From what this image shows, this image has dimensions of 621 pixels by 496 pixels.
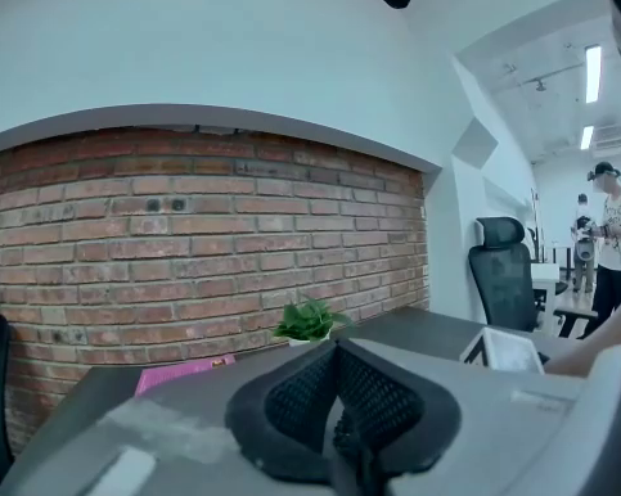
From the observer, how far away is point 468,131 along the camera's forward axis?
634 mm

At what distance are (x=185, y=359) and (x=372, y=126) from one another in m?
0.943

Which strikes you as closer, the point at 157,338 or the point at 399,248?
the point at 157,338

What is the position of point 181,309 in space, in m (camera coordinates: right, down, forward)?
(-0.354, 0.169, 0.477)

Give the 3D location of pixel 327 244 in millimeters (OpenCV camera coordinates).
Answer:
(57, -11, 662)

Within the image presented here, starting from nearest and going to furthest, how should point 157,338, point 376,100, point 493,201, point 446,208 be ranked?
point 157,338 < point 376,100 < point 446,208 < point 493,201

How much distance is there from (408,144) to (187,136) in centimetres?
78.7

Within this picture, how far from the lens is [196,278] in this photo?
49.7 centimetres

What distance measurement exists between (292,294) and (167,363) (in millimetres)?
425

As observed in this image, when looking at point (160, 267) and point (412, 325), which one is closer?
point (160, 267)

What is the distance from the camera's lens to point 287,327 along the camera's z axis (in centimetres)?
43.1

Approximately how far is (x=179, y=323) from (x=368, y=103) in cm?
93.0

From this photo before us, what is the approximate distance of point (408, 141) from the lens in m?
0.662

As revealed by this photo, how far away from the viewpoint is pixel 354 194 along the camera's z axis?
2.335 ft

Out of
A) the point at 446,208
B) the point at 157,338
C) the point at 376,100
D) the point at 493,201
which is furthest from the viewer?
the point at 493,201

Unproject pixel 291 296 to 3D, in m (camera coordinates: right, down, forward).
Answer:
(-0.062, 0.153, 0.607)

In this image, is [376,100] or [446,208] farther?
[446,208]

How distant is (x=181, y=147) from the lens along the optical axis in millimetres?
474

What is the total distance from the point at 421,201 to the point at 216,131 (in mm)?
944

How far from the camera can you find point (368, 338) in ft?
1.872

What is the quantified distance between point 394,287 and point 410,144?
61.3 centimetres

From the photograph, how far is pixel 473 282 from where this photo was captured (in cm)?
72.5

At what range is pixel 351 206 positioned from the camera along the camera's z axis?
2.318 feet
